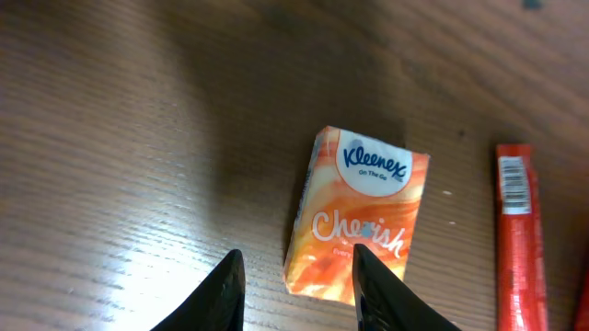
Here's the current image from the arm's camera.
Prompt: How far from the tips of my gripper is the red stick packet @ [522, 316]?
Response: ~15.8 centimeters

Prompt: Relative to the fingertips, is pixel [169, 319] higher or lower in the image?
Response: lower

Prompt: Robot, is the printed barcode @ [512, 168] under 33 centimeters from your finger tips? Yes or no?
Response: yes

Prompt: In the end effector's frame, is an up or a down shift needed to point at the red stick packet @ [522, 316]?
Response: down

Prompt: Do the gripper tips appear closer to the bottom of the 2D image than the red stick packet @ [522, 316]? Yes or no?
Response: no

